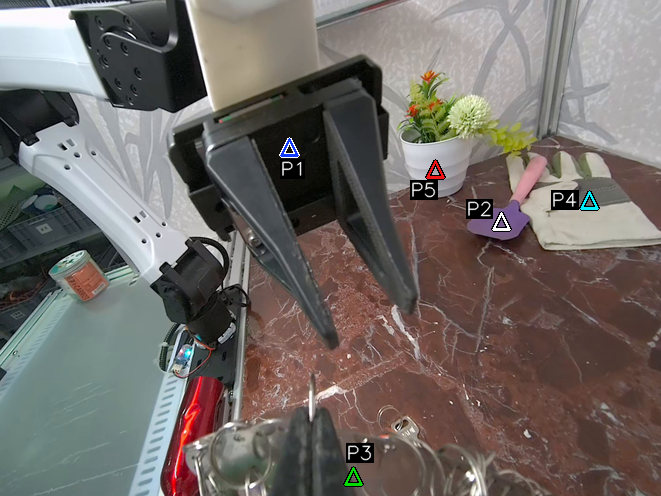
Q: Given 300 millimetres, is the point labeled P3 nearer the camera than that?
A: yes
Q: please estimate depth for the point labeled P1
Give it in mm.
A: 133 millimetres
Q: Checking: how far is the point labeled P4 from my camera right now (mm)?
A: 497 millimetres
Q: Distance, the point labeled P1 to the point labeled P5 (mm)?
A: 500 millimetres
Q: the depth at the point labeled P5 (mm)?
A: 576 millimetres
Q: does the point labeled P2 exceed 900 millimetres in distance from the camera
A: no
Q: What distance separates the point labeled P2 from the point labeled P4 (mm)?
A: 132 millimetres
